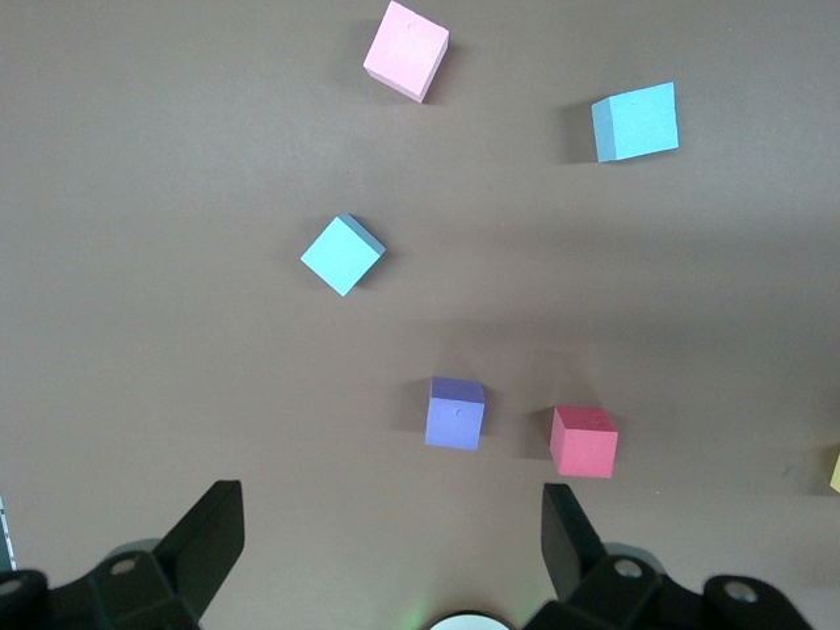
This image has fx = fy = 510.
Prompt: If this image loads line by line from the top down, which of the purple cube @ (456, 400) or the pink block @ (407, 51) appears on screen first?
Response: the pink block

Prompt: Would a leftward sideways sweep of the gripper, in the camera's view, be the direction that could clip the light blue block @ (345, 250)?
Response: yes

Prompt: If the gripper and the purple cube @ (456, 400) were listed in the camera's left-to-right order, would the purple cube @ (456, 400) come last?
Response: yes

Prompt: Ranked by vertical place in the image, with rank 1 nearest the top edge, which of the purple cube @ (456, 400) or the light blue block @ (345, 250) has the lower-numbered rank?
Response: the light blue block

